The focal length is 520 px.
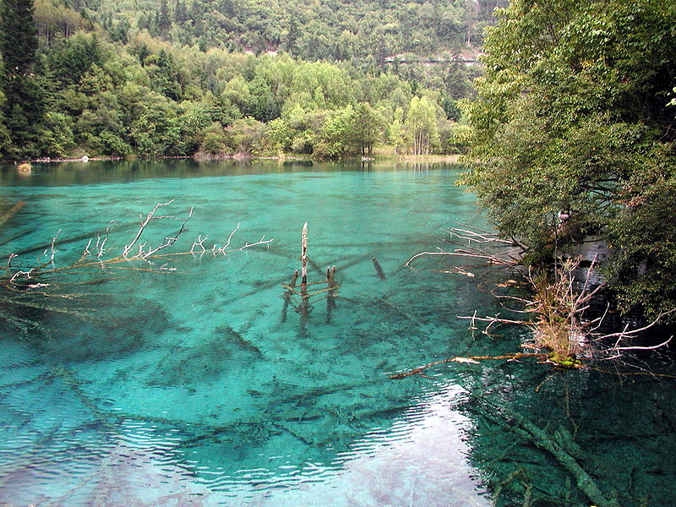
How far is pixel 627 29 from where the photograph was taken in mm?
12984

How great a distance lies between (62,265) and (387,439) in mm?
15895

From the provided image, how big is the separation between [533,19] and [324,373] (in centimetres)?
1384

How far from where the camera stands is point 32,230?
26.2 m

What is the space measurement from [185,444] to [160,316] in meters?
6.75

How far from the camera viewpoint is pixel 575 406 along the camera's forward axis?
9.94 m

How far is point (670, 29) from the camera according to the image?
39.0 feet

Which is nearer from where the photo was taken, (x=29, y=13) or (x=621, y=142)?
(x=621, y=142)

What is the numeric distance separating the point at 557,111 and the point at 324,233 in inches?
591

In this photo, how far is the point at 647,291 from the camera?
39.7 ft

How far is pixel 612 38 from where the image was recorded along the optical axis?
13422 mm

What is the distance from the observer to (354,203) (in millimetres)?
39281

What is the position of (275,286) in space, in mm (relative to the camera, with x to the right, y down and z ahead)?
(-2151, 1141, 17719)

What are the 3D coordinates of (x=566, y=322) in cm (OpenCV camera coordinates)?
(533, 161, 1209)

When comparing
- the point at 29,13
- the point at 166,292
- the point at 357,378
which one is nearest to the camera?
the point at 357,378

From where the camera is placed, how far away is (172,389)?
1070 centimetres

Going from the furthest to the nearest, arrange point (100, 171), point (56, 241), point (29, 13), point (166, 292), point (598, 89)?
point (29, 13) → point (100, 171) → point (56, 241) → point (166, 292) → point (598, 89)

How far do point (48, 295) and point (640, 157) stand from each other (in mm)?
17095

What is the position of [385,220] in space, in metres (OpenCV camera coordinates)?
(2.88, -1.96, 31.23)

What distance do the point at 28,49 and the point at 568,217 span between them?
87.8m

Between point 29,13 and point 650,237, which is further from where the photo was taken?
point 29,13

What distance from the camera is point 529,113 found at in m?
15.2

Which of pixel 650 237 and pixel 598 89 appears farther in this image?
pixel 598 89
